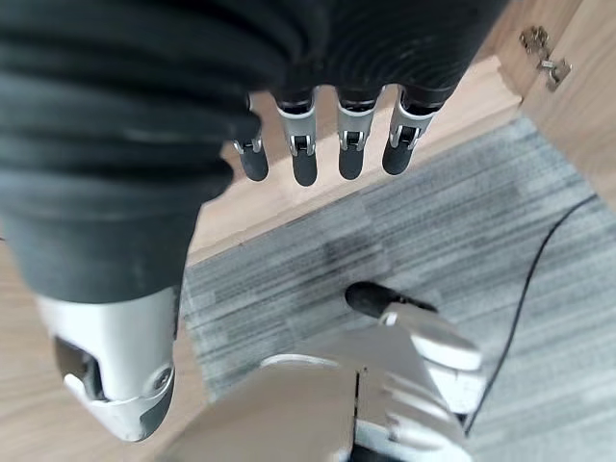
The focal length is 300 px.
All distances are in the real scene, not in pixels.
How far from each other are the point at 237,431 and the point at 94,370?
6.9 centimetres

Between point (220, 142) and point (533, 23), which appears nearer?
point (220, 142)

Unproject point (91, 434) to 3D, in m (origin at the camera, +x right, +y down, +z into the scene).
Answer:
(-0.309, 0.293, 0.473)

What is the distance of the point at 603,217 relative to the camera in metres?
0.551

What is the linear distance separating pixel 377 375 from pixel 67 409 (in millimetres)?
487

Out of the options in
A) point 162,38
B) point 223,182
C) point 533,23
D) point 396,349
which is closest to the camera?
point 162,38

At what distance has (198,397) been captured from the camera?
69.4 centimetres

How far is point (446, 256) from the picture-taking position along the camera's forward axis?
0.610 metres

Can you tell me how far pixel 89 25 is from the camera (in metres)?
0.039

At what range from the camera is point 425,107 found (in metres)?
0.119

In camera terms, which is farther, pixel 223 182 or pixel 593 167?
pixel 593 167

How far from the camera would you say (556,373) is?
536 millimetres

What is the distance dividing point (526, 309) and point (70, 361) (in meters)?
0.695

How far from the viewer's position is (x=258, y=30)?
50 mm

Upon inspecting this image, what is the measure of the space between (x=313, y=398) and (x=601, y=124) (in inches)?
23.96

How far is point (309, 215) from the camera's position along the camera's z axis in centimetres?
69.3

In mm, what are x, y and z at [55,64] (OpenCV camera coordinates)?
(-31, -24, 41)

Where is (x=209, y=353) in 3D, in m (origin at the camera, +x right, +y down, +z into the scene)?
(-0.190, 0.249, 0.704)

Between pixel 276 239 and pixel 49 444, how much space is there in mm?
503

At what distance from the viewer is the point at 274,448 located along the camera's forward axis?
111mm

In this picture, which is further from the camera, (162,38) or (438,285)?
(438,285)

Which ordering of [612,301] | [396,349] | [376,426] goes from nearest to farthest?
[376,426], [396,349], [612,301]
